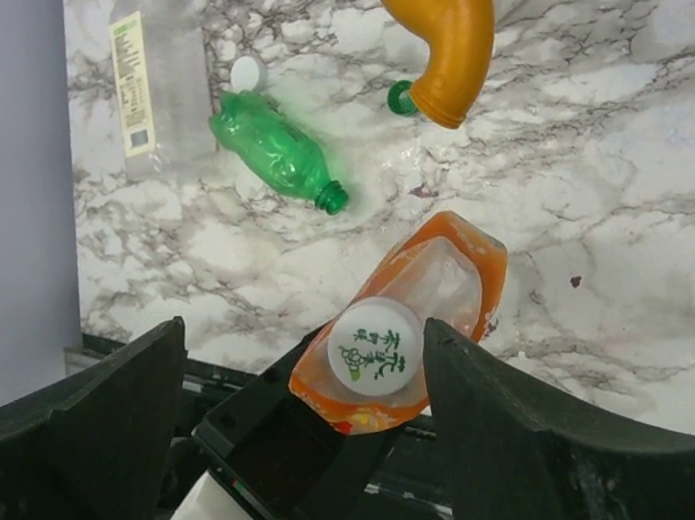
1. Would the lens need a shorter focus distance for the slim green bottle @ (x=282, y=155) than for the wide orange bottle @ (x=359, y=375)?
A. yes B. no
B
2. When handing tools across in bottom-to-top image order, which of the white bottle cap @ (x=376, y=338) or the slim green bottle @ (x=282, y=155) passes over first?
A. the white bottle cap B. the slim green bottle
A
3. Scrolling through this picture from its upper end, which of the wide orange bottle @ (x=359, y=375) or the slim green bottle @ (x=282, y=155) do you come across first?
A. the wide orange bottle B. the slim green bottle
B
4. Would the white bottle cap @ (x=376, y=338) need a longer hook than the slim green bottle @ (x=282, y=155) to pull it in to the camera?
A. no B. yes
A
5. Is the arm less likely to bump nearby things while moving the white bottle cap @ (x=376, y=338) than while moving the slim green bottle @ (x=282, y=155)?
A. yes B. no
A
